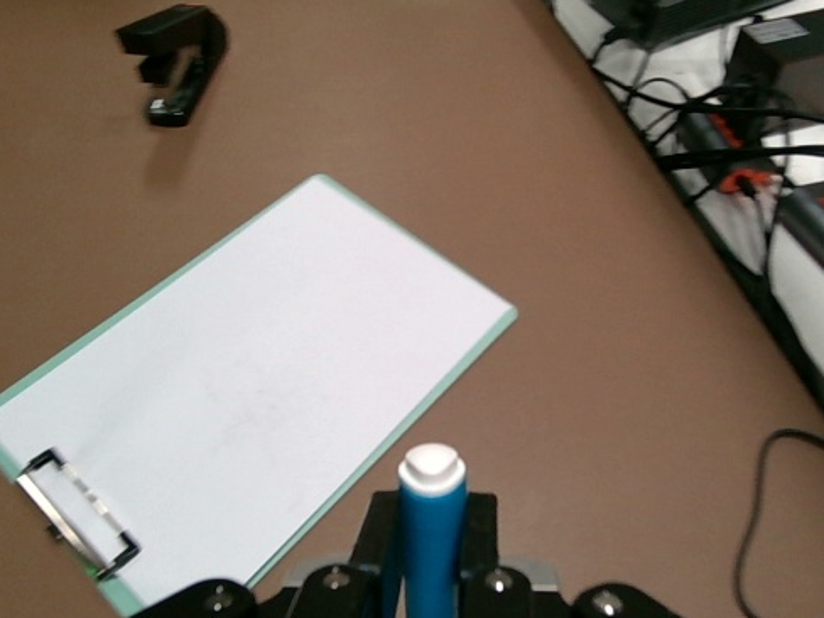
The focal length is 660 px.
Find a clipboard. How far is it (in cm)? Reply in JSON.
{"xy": [189, 438], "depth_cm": 42.1}
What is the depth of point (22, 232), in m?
0.515
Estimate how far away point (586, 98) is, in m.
0.646
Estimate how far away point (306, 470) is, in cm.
41.3
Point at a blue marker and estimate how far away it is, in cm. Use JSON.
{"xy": [433, 468], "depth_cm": 14.5}
